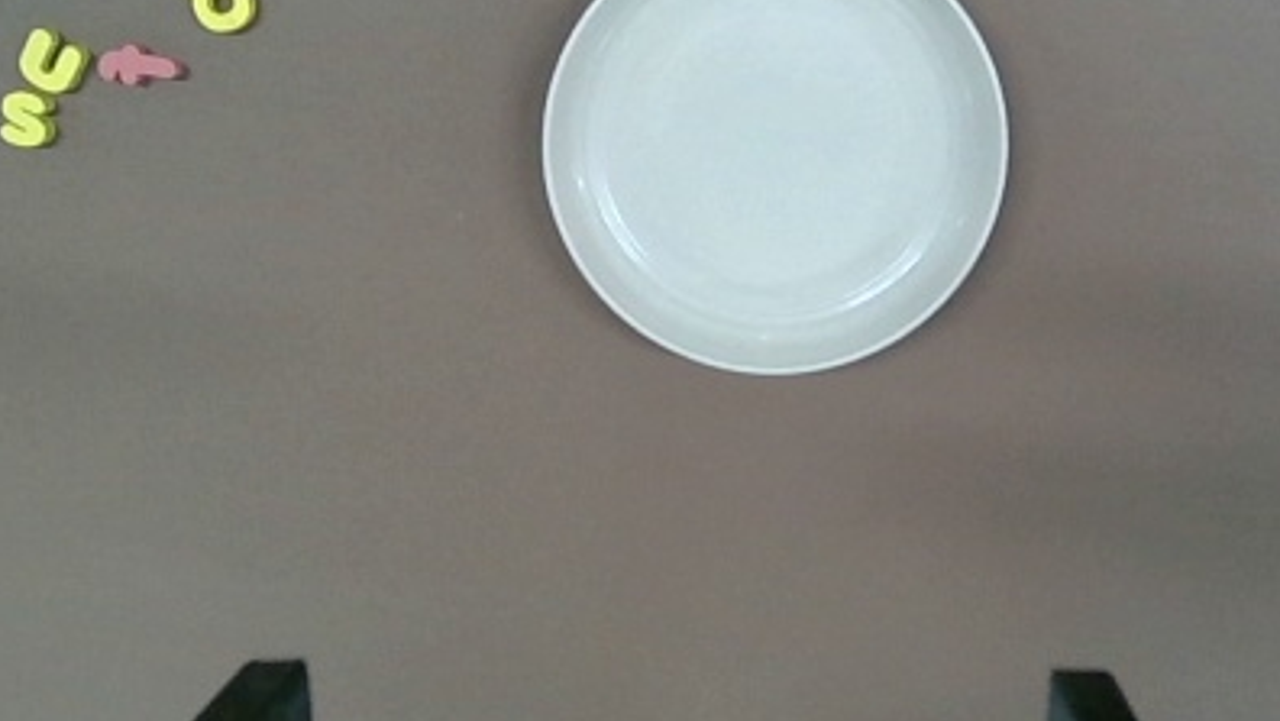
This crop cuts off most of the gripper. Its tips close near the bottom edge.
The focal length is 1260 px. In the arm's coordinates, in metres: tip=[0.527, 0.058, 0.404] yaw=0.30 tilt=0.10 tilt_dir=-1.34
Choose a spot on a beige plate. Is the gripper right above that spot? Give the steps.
Beige plate: at (777, 143)
Where the gripper would land: (747, 177)
Error right in the image ≈ 0.013 m
Error up in the image ≈ 0.015 m
Image right, in the arm's axes = (cos(yaw), sin(yaw)) = (cos(0.30), sin(0.30)) = (0.955, 0.296)
Image up, in the arm's axes = (-sin(yaw), cos(yaw)) = (-0.296, 0.955)
Move = error right × image right + error up × image up = 0.013 × (0.955, 0.296) + 0.015 × (-0.296, 0.955) = (0.008, 0.018) m
Goal = tip + move = (0.527, 0.058) + (0.008, 0.018) = (0.535, 0.076) m
Length of the move = √(0.008² + 0.018²) = 0.01970 m
Lined up (within 0.02 m)? 0.01970 < 0.02, so yes
